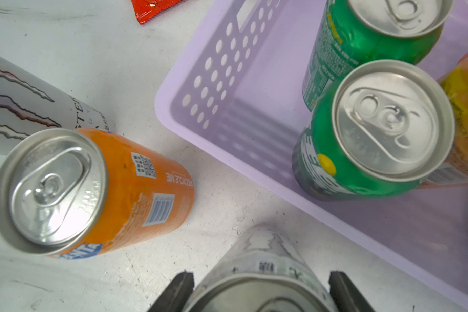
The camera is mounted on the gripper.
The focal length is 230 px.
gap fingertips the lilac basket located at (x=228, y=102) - 17 centimetres.
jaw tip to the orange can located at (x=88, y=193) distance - 9 centimetres.
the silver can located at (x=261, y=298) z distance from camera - 7 centimetres.
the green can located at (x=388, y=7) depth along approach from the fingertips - 8 centimetres.
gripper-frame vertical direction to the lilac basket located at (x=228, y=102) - Up.
